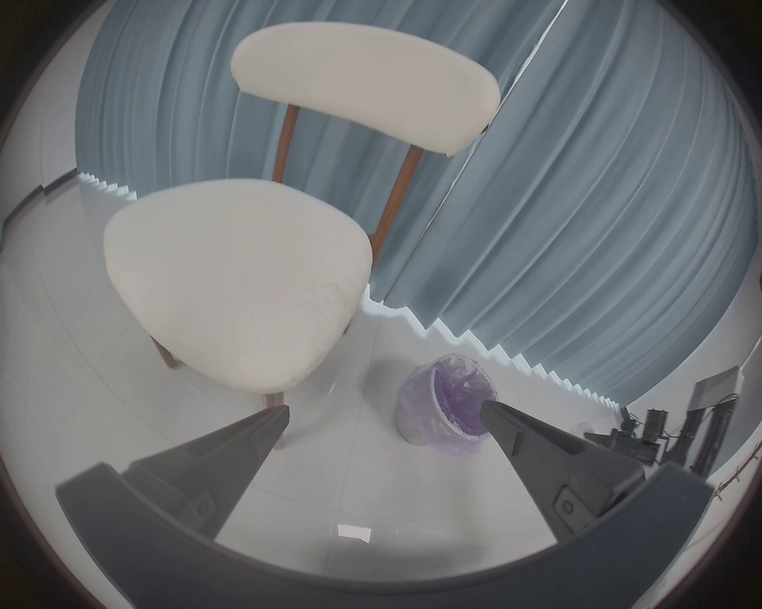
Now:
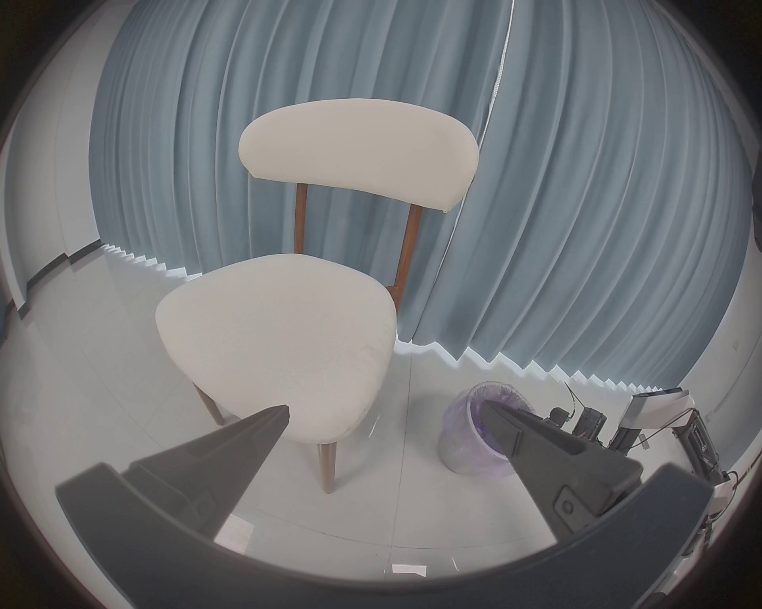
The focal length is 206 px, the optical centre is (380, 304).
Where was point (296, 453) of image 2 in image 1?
[247, 404]
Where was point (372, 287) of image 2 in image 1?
[350, 226]
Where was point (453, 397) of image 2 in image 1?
[416, 366]
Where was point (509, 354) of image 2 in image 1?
[478, 333]
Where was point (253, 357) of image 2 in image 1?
[194, 279]
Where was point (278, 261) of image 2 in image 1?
[251, 186]
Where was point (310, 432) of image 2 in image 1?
[249, 377]
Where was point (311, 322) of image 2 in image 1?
[272, 250]
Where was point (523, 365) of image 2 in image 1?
[489, 347]
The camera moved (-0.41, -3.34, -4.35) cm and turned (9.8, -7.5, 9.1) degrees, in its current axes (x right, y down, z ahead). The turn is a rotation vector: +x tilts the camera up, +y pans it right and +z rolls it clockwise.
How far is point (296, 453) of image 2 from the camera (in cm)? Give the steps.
In image 1: (247, 404)
Lens distortion: too large to triangulate
Estimated depth ~ 47.4 cm
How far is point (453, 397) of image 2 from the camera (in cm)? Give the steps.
In image 1: (416, 366)
Lens distortion: too large to triangulate
Estimated depth ~ 73.6 cm
